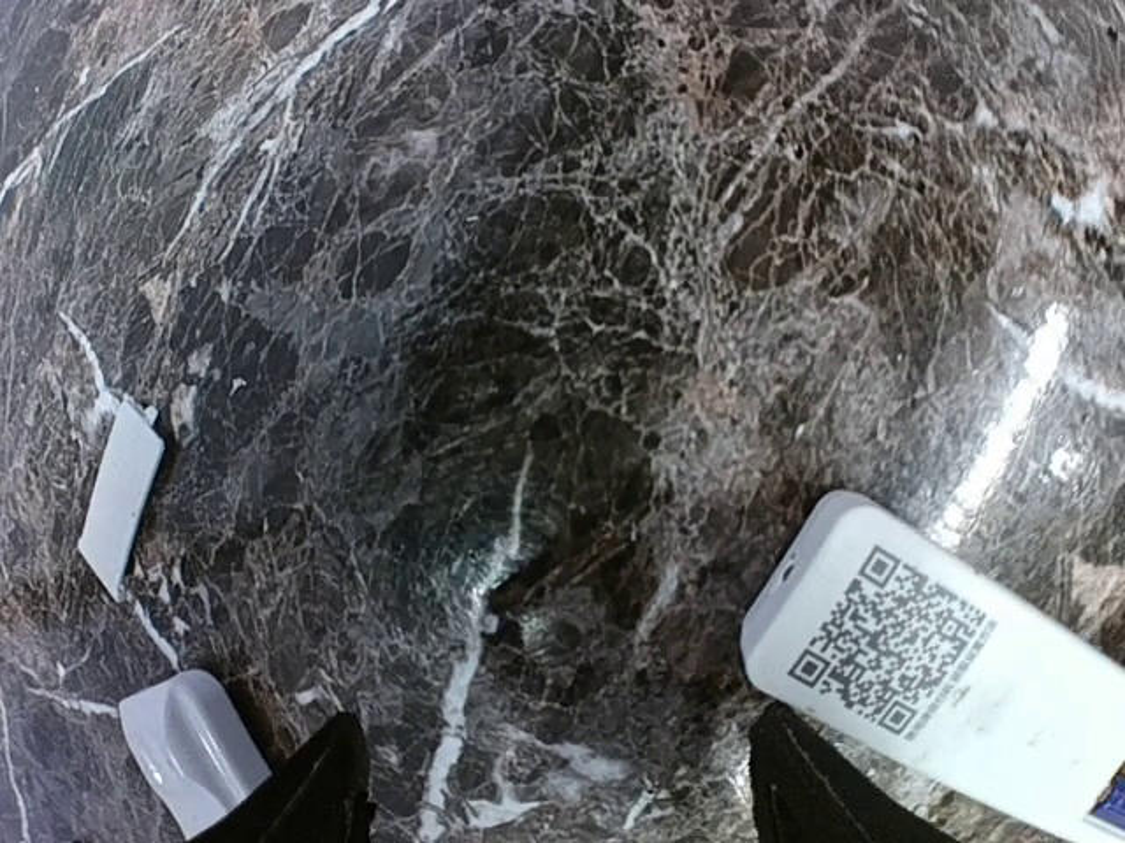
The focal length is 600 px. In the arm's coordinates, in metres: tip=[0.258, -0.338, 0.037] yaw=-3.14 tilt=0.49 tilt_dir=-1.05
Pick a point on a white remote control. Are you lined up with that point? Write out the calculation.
White remote control: at (872, 631)
Where the gripper would land: (590, 686)
Offset right in the image ≈ 0.050 m
Offset up in the image ≈ 0.021 m
Image right, in the arm's axes = (cos(yaw), sin(yaw)) = (cos(-3.14), sin(-3.14)) = (-1.000, -0.002)
Image up, in the arm's axes = (-sin(yaw), cos(yaw)) = (0.002, -1.000)
Move = offset right × image right + offset up × image up = 0.050 × (-1.000, -0.002) + 0.021 × (0.002, -1.000) = (-0.050, -0.021) m
New position = tip + move = (0.258, -0.338) + (-0.050, -0.021) = (0.208, -0.359) m
Length of the move = √((-0.050)² + (-0.021)²) = 0.054 m
Lined up (within 0.02 m)? 0.054 ≥ 0.02, so no
